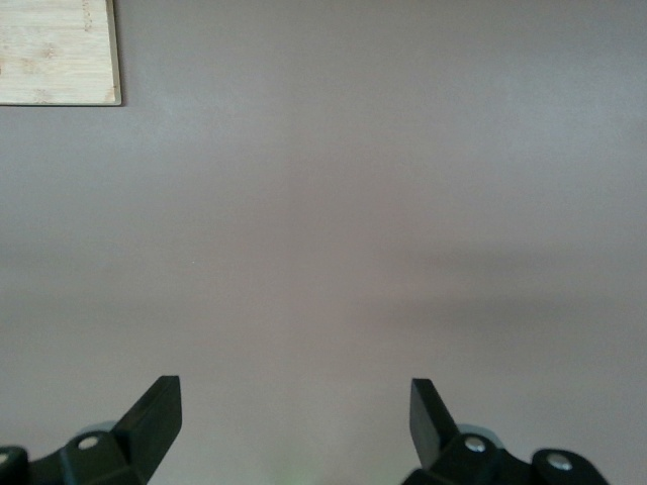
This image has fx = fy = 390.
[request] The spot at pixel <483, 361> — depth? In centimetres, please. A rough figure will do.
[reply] 61 cm
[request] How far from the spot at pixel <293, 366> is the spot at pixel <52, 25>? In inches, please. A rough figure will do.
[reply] 23 in
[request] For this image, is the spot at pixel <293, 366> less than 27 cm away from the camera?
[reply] no
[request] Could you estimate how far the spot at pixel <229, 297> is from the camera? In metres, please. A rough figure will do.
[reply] 0.59 m
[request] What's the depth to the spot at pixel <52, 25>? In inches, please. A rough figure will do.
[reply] 20 in
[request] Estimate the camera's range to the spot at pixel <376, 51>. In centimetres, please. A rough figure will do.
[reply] 52 cm
